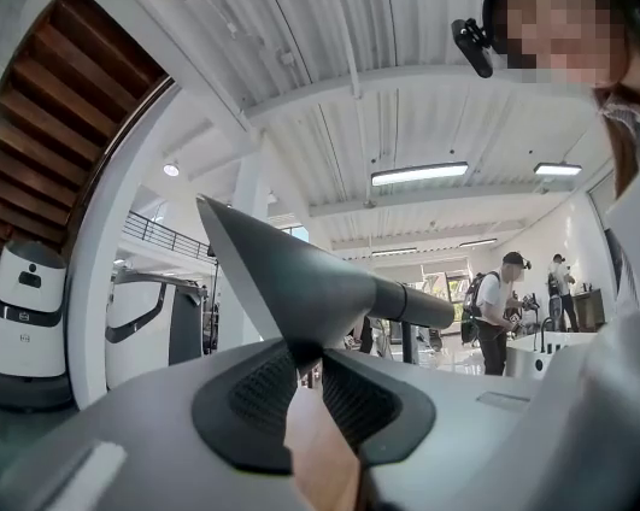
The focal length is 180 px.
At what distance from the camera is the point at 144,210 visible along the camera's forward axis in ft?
16.285

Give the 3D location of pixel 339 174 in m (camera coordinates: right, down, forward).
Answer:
(0.274, -1.117, 2.370)

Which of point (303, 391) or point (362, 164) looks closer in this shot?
point (303, 391)

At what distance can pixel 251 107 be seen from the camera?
4.340ft

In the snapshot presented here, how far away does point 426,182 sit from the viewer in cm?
250.6

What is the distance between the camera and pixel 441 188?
260.8 cm

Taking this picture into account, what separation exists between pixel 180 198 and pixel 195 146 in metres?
2.253

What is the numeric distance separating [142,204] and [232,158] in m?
4.008

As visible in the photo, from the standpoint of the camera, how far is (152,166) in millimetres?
4007

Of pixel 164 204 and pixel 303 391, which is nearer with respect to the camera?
pixel 303 391

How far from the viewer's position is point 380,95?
1.308 meters

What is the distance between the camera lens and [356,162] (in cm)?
215.7

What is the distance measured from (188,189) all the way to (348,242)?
600.6 cm

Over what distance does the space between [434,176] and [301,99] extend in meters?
1.667

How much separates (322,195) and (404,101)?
175.4 cm

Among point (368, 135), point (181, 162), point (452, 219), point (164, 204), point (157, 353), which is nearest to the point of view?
point (157, 353)

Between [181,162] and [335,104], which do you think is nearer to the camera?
[335,104]

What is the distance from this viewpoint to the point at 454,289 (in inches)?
192.73

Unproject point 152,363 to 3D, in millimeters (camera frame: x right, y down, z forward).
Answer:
(-1044, 694, 780)

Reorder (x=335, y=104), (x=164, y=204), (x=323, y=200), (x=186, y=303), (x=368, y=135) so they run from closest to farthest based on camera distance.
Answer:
(x=186, y=303)
(x=335, y=104)
(x=368, y=135)
(x=323, y=200)
(x=164, y=204)

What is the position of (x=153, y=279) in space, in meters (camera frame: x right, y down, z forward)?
(-1.106, 0.162, 0.937)

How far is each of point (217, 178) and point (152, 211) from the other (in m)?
3.102

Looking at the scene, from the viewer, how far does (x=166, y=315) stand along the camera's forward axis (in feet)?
3.164
